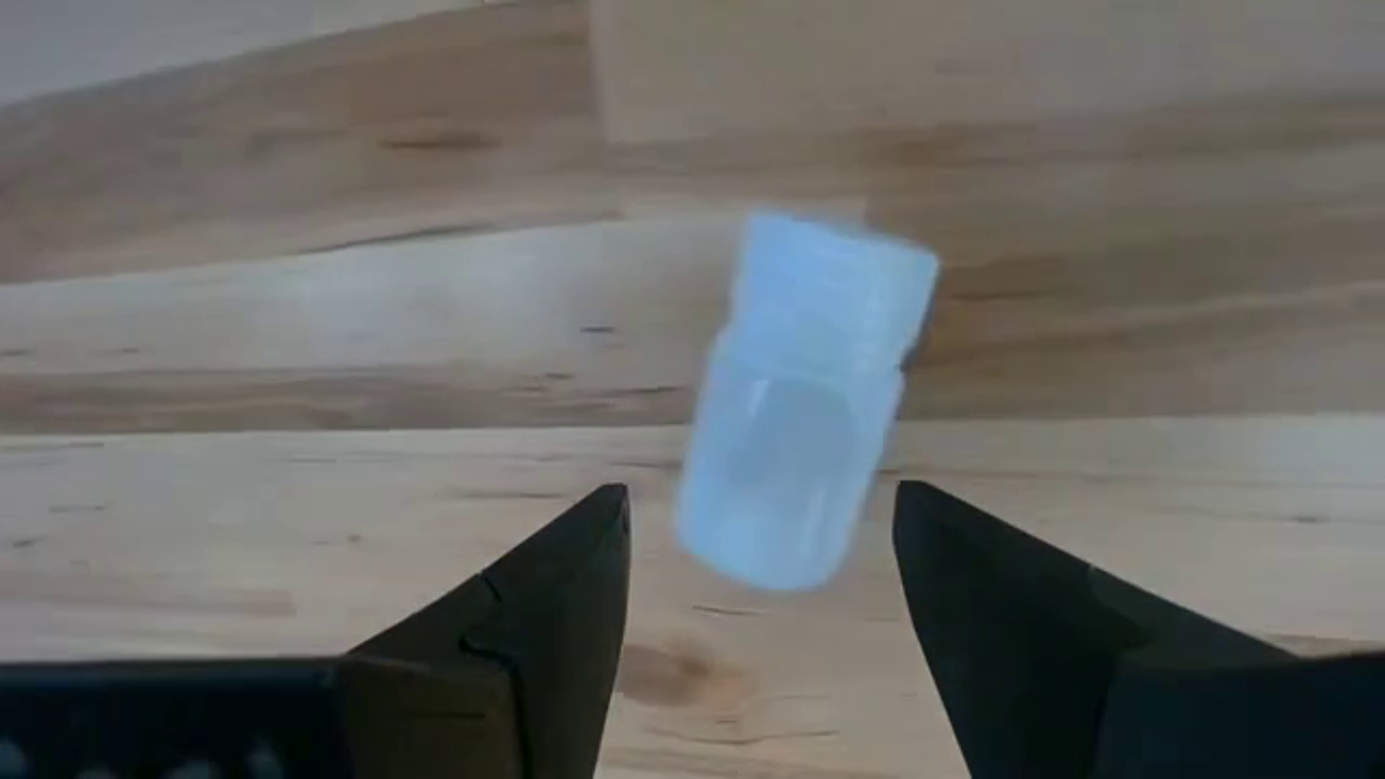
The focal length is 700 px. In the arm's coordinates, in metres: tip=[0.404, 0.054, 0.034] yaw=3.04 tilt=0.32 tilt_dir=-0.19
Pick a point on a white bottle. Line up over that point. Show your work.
White bottle: pixel (799, 405)
Spot straight below the gripper: (789, 478)
Offset right in the picture ≈ 0.001 m
Offset up in the picture ≈ 0.013 m
Picture right, in the arm's axes = (cos(yaw), sin(yaw)) = (cos(3.04), sin(3.04)) = (-0.995, 0.101)
Picture up, in the arm's axes = (-sin(yaw), cos(yaw)) = (-0.101, -0.995)
Move = offset right · picture right + offset up · picture up = 0.001 · (-0.995, 0.101) + 0.013 · (-0.101, -0.995) = (-0.002, -0.013) m
New position = tip + move = (0.404, 0.054) + (-0.002, -0.013) = (0.402, 0.041) m
Length of the move = √((-0.002)² + (-0.013)²) = 0.013 m
Lined up already (within 0.02 m)? 0.013 < 0.02, so yes
